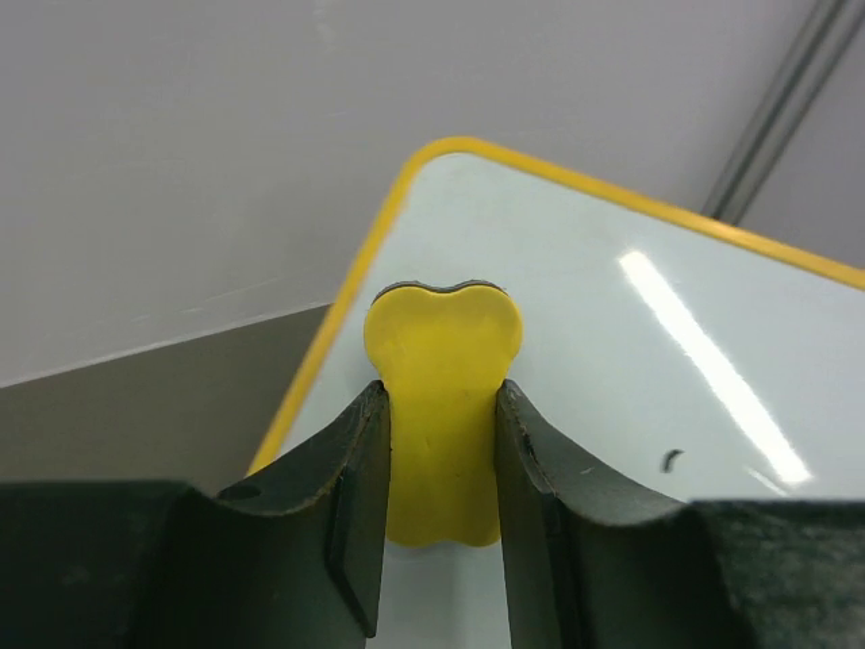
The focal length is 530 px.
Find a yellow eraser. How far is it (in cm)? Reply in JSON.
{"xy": [442, 345], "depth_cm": 13.1}
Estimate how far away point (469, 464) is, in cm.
13.6
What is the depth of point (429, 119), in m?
0.297
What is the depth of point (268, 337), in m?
0.309
